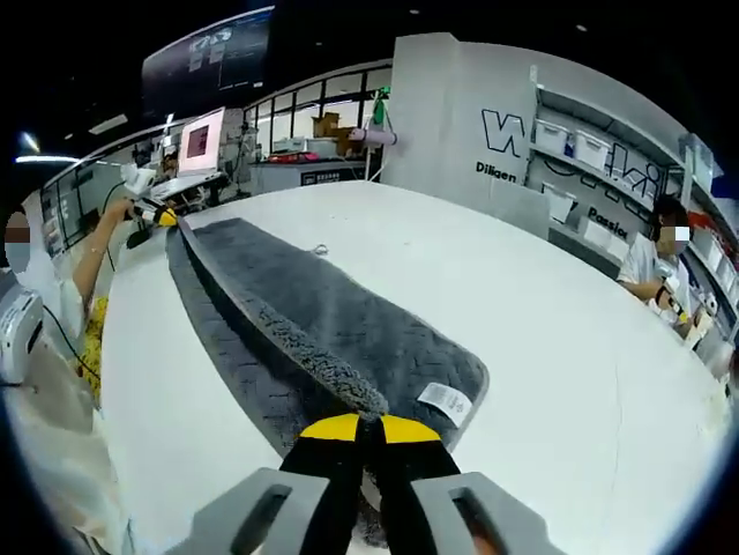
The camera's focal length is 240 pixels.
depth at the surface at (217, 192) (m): 0.795
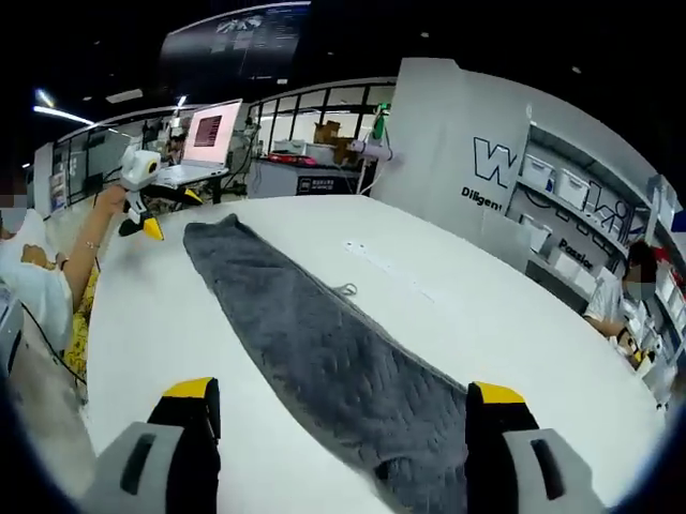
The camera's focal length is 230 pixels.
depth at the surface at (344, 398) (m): 0.211
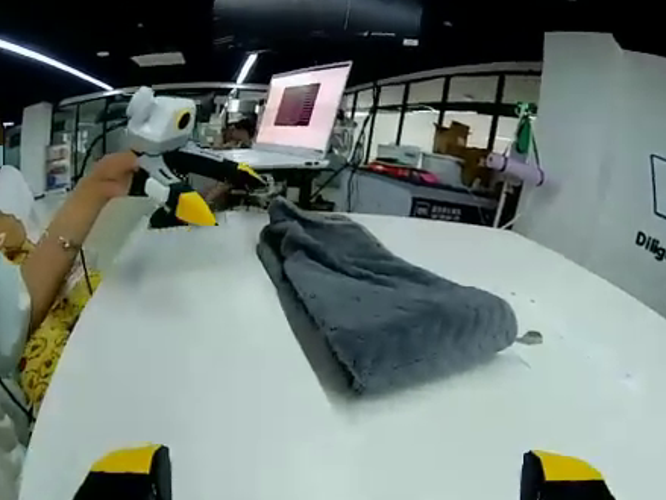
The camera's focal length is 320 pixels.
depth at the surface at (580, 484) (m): 0.052
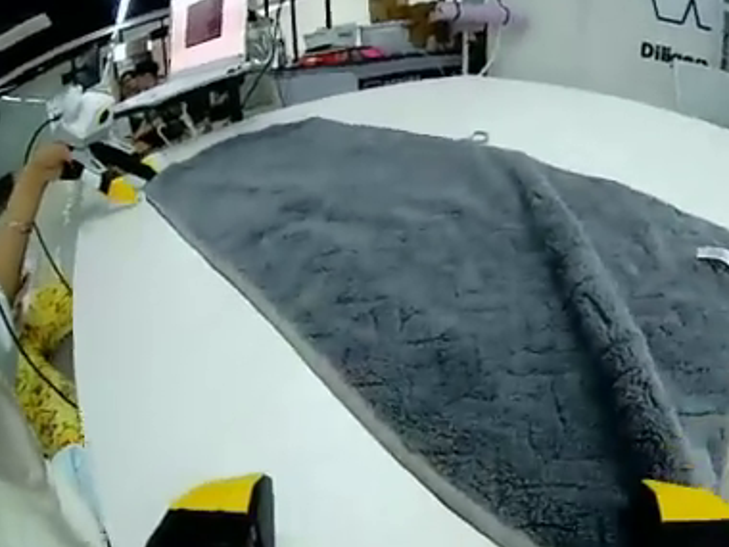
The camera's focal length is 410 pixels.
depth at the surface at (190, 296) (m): 0.268
